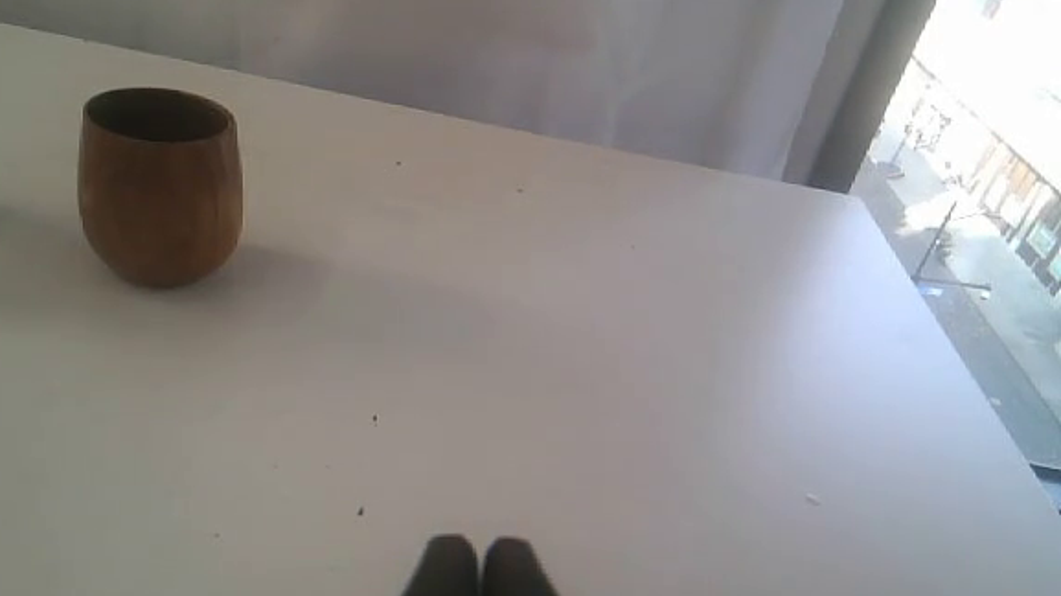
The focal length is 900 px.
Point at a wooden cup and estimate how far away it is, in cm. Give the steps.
Location: (162, 186)
Opposite edges: (159, 89), (159, 289)
Span in the image = 289 - 89 = 200 px
Actual span ≈ 9.7 cm
Distance = focal length × actual span / span in the image = 900 × 9.7 / 200 = 43.6 cm
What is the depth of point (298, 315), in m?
0.45
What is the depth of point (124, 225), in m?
0.41
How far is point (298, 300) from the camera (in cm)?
46.3
